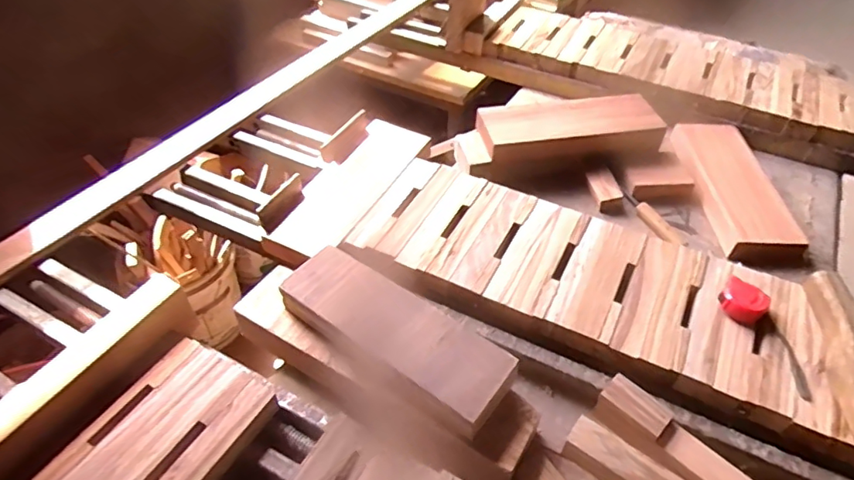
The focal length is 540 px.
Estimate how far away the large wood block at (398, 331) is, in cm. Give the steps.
Edge pixels: (293, 271), (498, 402)
Actual size ~ 35.4 cm
Size in pixels = sqrt((498 - 293)**2 + (402 - 271)**2) = 243 px
Distance = focal length * actual size / size in pixels = 540 * 35.4 / 243 = 78.7 cm
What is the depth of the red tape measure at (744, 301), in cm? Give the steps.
Edge pixels: (722, 289), (765, 315)
Actual size ~ 7.6 cm
Size in pixels = sqrt((765 - 722)**2 + (315 - 289)**2) = 50 px
Distance = focal length * actual size / size in pixels = 540 * 7.6 / 50 = 82.1 cm
